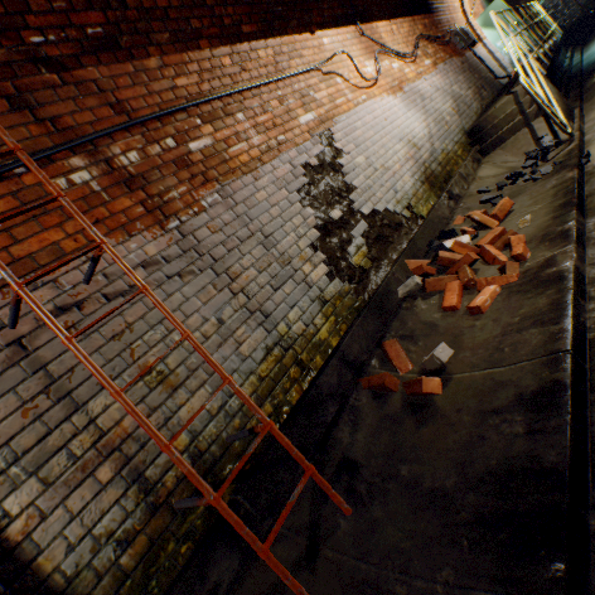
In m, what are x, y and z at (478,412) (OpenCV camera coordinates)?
(0.99, 0.62, 2.29)

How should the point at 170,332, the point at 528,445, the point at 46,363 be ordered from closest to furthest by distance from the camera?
the point at 528,445 → the point at 46,363 → the point at 170,332

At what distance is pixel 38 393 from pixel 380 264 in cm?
304

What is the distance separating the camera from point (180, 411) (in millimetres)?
2388

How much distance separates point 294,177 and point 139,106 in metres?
1.50

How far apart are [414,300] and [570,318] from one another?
4.52 feet

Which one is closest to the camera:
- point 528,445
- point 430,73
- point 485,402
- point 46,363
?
point 528,445

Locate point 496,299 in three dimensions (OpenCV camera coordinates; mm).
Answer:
(1535, 1, 3148)

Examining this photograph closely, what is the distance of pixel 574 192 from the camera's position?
381cm

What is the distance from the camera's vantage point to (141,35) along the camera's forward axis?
10.1ft

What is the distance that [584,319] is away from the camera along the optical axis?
248 centimetres

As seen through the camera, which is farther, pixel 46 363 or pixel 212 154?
pixel 212 154

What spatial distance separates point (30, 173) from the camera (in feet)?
7.74

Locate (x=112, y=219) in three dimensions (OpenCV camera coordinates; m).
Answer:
(-1.20, -0.51, 2.58)

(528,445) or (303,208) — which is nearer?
(528,445)

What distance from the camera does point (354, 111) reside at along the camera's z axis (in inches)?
202

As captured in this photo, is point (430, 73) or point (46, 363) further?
point (430, 73)

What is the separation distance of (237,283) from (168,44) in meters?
2.20

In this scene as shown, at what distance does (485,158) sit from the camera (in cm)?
662

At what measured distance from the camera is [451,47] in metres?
9.33

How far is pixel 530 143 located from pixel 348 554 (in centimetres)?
624

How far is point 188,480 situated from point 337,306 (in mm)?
1769

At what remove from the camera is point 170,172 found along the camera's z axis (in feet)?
9.83
